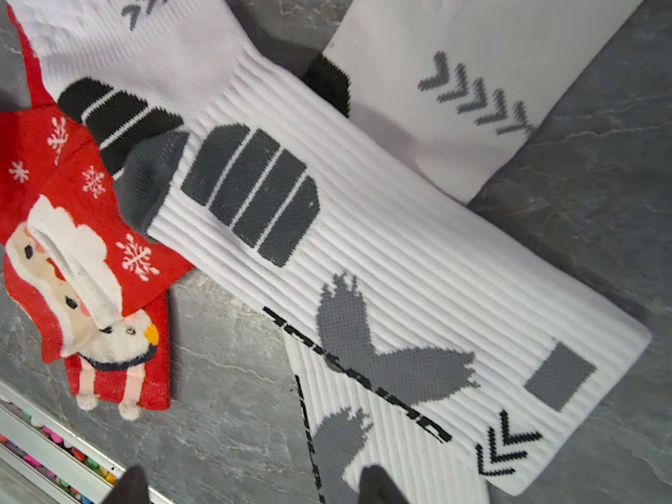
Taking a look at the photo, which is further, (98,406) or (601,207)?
(98,406)

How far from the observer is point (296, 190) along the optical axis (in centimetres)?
18.0

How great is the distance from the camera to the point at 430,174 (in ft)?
0.63

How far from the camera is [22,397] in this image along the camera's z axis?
10.23 inches

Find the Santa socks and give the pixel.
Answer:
(30,173)

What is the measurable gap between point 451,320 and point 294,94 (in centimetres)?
11.1

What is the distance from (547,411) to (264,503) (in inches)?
5.75

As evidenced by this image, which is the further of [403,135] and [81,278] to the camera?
[81,278]

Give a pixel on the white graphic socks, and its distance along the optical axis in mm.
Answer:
(298, 207), 181 mm

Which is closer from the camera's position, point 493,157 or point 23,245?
point 493,157

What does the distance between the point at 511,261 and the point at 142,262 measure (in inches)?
6.47

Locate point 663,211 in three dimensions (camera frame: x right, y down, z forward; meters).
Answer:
(0.115, -0.014, 0.183)

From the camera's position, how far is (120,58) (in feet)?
0.58

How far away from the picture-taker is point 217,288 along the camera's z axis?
21.7 centimetres

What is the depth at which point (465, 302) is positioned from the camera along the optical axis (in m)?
0.20

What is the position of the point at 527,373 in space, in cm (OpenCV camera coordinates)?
(7.3, 4.5, 19.2)

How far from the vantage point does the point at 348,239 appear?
0.18m

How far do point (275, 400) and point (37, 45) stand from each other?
0.662 feet

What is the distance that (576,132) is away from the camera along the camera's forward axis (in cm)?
18.2
